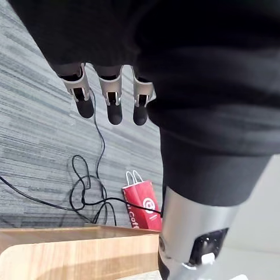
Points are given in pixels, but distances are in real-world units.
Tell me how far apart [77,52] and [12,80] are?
0.72 metres

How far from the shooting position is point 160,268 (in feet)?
0.32

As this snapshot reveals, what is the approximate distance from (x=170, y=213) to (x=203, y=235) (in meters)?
0.01

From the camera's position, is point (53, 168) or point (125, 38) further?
point (53, 168)

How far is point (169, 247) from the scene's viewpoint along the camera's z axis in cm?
8.5

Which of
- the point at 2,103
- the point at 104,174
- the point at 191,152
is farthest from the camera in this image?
the point at 104,174

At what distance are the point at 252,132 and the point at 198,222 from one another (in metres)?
0.04

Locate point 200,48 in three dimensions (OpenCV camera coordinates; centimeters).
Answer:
(1.7, -2.5, 4.9)

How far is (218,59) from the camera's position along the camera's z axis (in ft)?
0.16

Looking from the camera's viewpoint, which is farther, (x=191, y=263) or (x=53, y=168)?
(x=53, y=168)

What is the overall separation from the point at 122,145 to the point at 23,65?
522mm

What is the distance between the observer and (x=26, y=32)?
0.72 meters

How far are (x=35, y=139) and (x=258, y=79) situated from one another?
2.392ft

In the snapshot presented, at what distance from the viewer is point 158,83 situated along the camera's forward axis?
0.204 feet

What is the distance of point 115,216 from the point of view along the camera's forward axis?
0.82 meters

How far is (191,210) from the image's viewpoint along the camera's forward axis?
66 millimetres

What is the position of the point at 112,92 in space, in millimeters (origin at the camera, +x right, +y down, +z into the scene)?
(-25, -45, 166)

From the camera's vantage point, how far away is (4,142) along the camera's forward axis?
585mm

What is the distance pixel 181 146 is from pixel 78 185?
74.8cm

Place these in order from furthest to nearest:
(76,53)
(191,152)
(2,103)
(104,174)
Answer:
1. (104,174)
2. (2,103)
3. (76,53)
4. (191,152)

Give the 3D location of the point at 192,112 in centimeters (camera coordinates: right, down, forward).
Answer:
(1.7, -0.9, 5.7)

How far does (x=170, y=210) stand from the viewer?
0.08 m
